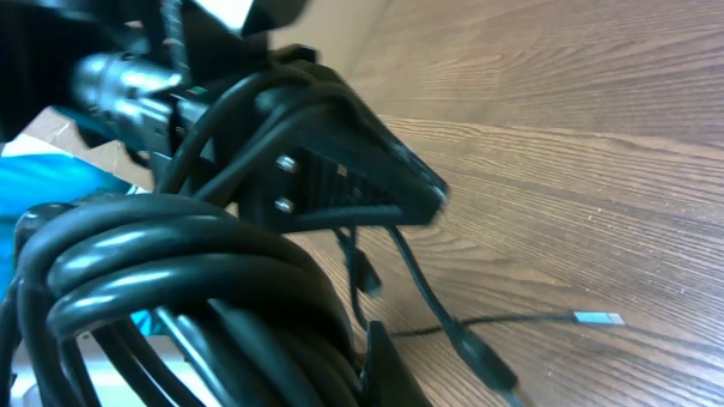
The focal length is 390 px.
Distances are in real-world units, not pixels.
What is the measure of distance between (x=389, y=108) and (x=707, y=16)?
47.4 centimetres

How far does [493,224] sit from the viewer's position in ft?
1.52

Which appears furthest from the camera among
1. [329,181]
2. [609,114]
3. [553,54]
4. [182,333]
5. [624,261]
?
[553,54]

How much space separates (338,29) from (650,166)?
77.6cm

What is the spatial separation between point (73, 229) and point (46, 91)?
156 mm

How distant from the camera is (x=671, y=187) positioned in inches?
13.50

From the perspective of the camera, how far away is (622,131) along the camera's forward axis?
0.40 m

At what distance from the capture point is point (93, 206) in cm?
8.1

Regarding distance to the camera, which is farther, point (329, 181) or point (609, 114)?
point (609, 114)

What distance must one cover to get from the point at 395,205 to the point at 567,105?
395 millimetres

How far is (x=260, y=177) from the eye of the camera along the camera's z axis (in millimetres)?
156

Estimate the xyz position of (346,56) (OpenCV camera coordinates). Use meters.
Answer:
(-0.039, -0.371, 0.974)

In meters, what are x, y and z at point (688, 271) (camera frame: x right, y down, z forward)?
(0.259, 0.054, 0.309)

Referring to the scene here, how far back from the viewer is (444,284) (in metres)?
0.48

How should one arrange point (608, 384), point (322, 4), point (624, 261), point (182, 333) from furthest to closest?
1. point (322, 4)
2. point (624, 261)
3. point (608, 384)
4. point (182, 333)

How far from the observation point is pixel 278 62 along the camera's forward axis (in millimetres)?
170

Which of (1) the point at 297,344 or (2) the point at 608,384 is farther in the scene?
(2) the point at 608,384

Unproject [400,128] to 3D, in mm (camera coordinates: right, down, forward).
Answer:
(69, -135, 699)

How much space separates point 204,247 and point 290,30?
3.011ft

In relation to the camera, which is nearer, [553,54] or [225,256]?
[225,256]

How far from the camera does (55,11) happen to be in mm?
170

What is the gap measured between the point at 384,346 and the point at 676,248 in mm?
354

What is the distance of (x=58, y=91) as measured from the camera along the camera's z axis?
18.4 centimetres
